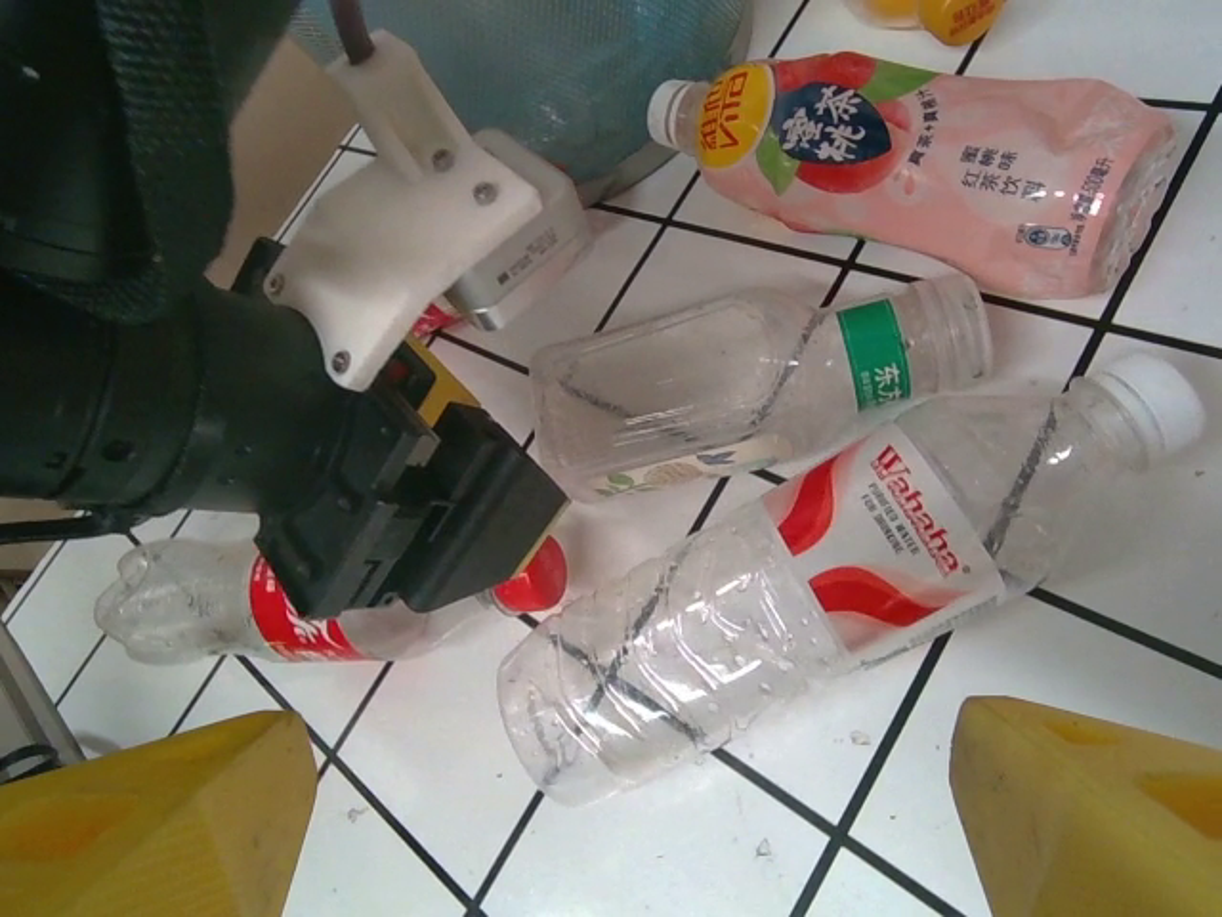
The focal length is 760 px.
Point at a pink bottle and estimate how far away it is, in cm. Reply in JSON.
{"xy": [1028, 182], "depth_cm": 23.6}
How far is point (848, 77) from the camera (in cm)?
28.2
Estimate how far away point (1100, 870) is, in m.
0.066
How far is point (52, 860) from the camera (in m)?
0.061
